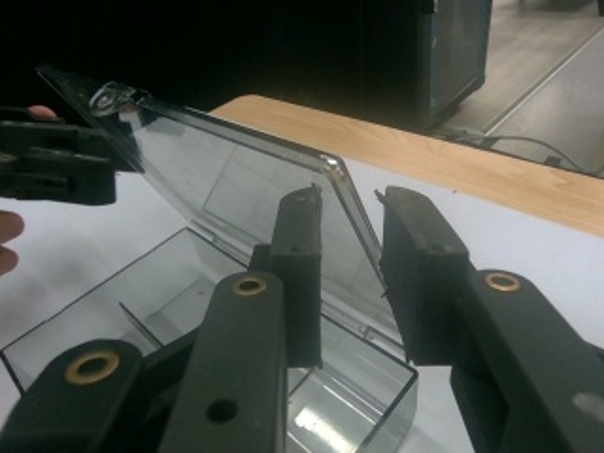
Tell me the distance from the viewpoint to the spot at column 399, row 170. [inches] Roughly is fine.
16 inches from the camera.
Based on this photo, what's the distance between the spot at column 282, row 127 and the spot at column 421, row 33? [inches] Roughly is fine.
Just about 42 inches.
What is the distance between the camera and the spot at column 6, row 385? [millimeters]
Looks like 263 millimeters.
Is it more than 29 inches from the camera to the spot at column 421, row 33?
Yes
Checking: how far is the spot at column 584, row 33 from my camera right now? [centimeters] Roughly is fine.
Around 241 centimeters.
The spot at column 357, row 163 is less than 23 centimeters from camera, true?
No
